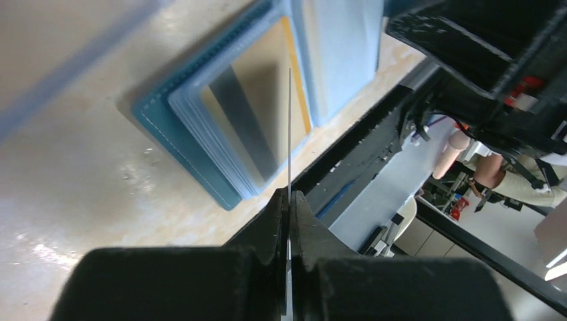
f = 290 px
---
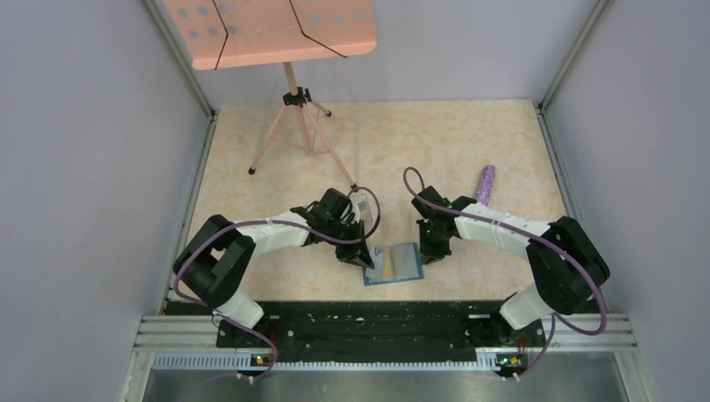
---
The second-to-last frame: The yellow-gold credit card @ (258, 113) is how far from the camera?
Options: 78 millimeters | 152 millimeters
152 millimeters
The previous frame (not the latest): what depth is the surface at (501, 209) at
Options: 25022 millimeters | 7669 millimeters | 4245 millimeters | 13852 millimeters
4245 millimeters
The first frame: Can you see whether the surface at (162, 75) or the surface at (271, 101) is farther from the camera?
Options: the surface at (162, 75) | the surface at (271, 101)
the surface at (271, 101)
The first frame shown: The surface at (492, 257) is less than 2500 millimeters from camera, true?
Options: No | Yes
No
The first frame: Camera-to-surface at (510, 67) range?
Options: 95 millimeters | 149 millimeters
149 millimeters
